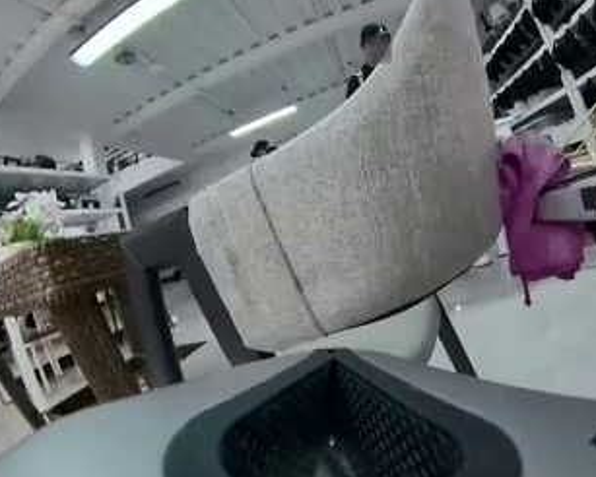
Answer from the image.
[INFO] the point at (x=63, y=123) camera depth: 325 centimetres
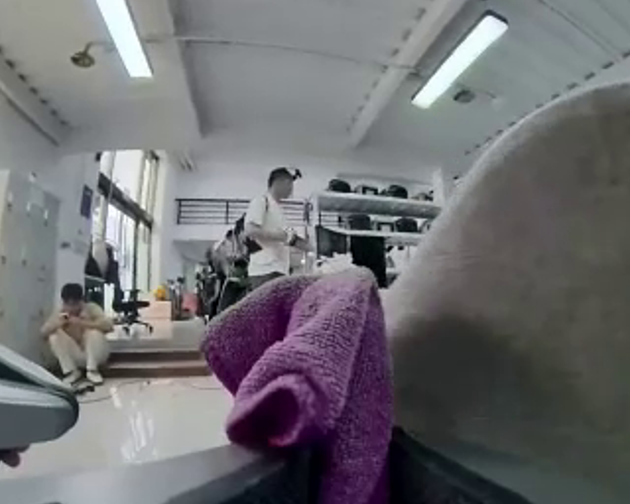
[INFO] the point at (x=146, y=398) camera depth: 204 centimetres
